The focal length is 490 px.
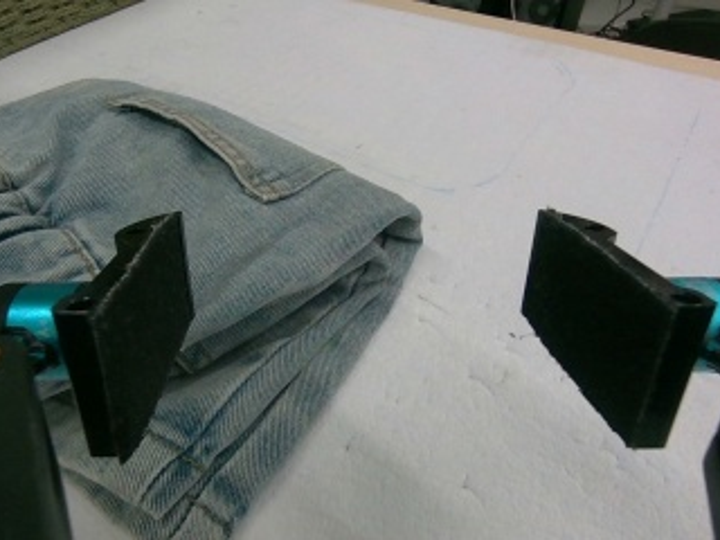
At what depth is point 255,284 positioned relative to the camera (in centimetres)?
15.2

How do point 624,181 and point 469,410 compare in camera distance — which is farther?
point 624,181

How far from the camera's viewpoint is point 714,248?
0.226m

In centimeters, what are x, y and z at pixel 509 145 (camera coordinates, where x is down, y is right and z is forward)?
(-7.0, 8.3, 28.0)

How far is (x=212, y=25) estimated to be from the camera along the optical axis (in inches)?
15.95

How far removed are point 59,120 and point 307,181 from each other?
105 mm

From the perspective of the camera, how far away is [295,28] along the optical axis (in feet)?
1.309

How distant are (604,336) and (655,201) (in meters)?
0.191

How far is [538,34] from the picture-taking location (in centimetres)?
39.1

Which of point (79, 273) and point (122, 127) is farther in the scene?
point (122, 127)

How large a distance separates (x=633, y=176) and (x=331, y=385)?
194 millimetres

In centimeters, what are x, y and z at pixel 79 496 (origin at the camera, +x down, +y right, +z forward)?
(7.1, -8.7, 14.5)

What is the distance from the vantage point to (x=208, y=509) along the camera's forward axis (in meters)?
0.132

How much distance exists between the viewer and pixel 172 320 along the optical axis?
3.80 inches

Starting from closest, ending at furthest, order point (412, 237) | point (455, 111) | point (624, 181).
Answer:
point (412, 237) → point (624, 181) → point (455, 111)

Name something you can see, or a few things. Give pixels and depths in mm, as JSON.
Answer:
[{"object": "jeans", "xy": [183, 190], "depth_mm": 175}]

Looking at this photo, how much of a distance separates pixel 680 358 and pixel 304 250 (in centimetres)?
11.2

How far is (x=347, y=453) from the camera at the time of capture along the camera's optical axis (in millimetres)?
159
